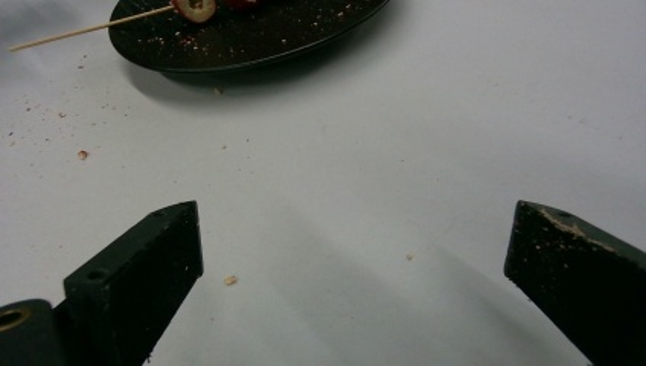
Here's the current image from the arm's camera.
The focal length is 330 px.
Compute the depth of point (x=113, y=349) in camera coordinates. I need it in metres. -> approx. 0.057 metres
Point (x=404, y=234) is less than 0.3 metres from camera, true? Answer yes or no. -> yes
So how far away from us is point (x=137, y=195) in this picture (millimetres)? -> approx. 159 millimetres
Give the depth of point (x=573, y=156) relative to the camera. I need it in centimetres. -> approx. 13.7 centimetres
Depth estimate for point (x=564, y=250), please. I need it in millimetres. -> approx. 71 millimetres
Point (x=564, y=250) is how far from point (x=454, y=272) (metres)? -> approx. 0.049 metres
